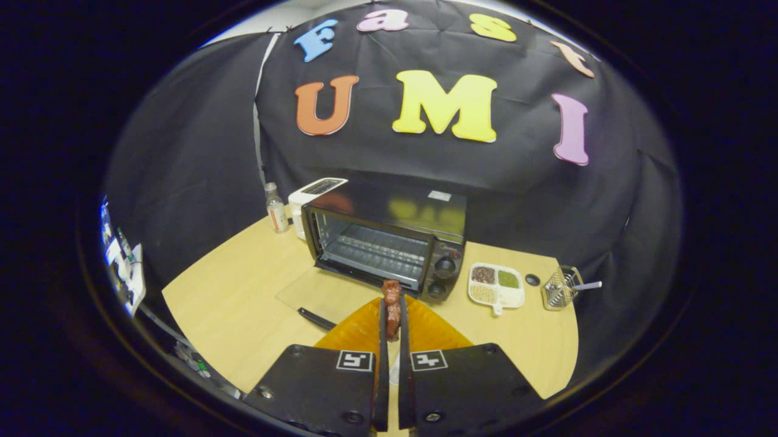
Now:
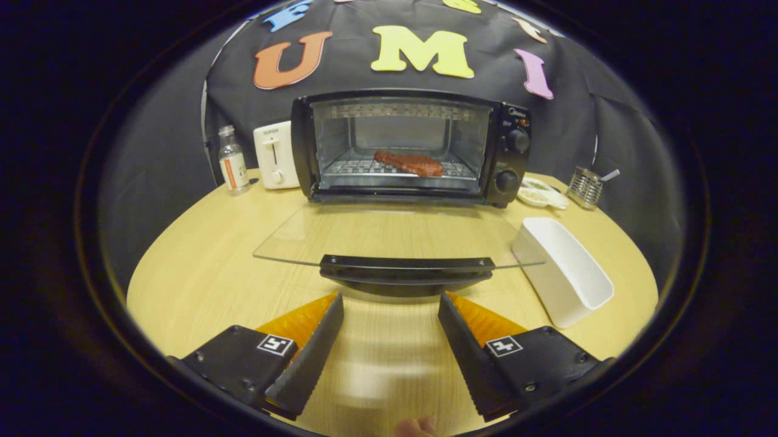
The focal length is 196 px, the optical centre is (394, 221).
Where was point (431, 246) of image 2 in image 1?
hidden
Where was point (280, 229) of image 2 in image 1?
[296, 278]
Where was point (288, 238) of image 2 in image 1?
[298, 286]
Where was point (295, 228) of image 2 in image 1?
[304, 280]
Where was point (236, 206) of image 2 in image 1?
[278, 242]
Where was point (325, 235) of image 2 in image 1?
[316, 290]
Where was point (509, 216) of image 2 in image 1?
[442, 308]
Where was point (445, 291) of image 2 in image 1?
hidden
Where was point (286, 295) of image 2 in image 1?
[286, 315]
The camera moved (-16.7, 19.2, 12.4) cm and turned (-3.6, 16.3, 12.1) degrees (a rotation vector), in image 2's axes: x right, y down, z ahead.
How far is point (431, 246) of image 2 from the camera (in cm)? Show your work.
Match in image 1: hidden, so can't triangulate
Depth ≈ 22.7 cm
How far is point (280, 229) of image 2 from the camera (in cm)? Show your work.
Match in image 1: (296, 278)
Lens distortion: too large to triangulate
Depth ≈ 24.3 cm
